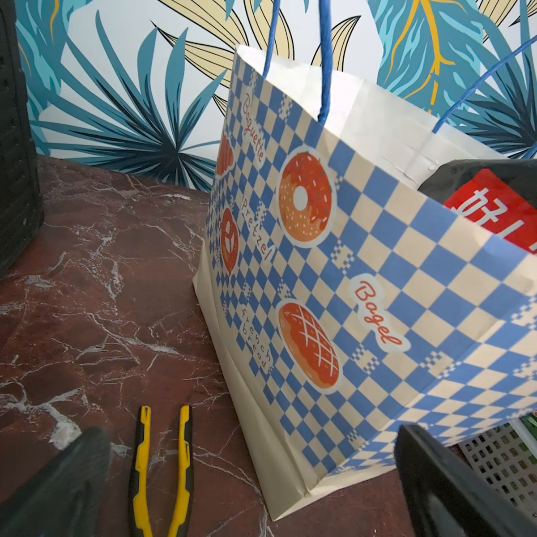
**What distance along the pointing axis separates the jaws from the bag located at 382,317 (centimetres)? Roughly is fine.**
5 centimetres

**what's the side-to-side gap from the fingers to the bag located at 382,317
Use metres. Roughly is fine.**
right: 0.06 metres

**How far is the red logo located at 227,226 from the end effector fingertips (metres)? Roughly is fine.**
0.19 metres

